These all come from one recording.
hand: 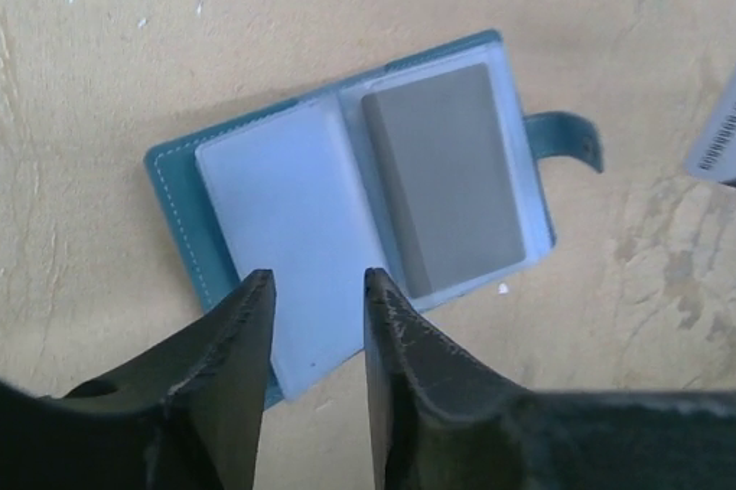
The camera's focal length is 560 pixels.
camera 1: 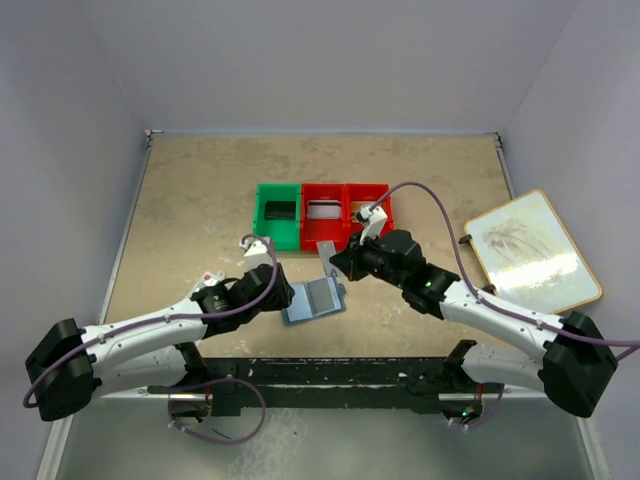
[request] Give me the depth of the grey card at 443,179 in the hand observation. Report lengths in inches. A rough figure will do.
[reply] 9 inches
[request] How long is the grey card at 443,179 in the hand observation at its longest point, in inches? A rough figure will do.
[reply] 3 inches
